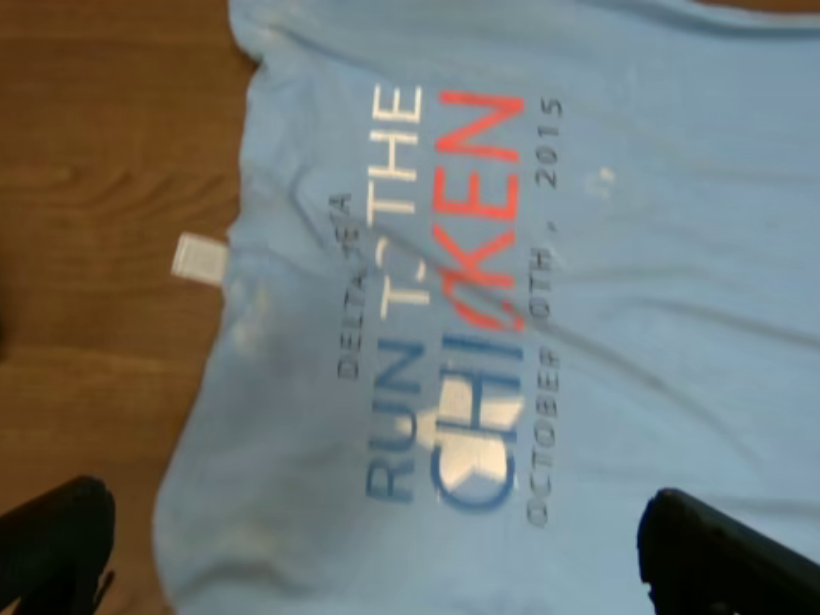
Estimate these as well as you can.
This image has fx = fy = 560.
Estimate the small white tag located at (200, 259)'s real width, not how big it looks in the image. (in cm) Roughly is fine.
Answer:
3
How far into the scene is the small white tag located at (200, 259), counting from the camera? (in cm) Roughly is fine.
Answer:
38
